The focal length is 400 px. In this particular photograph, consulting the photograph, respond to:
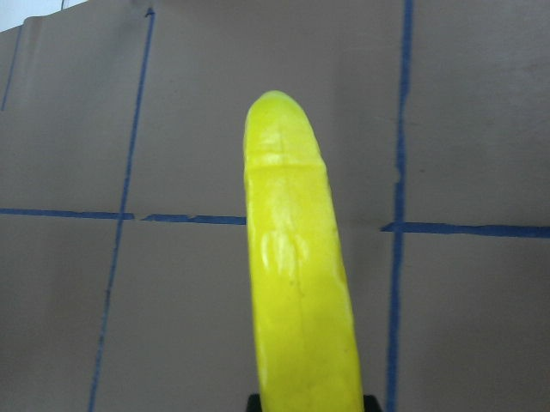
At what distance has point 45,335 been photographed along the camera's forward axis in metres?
0.61

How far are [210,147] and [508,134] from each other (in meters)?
0.34

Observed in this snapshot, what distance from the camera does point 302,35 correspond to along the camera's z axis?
19.46 inches

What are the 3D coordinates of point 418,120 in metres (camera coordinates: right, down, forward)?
(0.145, -0.086, 0.407)

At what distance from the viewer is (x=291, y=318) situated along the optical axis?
0.14 m

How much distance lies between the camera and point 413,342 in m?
0.37

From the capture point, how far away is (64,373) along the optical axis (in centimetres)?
57.6

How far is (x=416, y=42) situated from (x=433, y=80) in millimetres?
50

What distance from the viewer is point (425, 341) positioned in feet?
1.20

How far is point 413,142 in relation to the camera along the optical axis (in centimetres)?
40.4

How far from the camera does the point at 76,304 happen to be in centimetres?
59.2

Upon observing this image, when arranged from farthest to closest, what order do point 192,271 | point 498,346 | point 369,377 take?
point 192,271 → point 369,377 → point 498,346

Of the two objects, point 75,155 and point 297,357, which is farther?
point 75,155

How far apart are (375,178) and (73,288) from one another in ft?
1.57

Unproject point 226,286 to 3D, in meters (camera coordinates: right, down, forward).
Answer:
(-0.059, 0.098, 0.476)

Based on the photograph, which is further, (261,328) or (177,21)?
(177,21)

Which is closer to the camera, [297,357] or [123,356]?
[297,357]

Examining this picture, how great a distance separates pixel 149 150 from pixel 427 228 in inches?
15.73

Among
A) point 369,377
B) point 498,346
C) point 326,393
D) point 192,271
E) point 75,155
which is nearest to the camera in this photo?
point 326,393

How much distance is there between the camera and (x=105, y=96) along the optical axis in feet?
2.15

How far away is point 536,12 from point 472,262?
24.5 cm

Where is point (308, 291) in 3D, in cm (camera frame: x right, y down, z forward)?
(1.2, 3.1, 14.3)

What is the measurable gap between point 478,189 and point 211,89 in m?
0.36
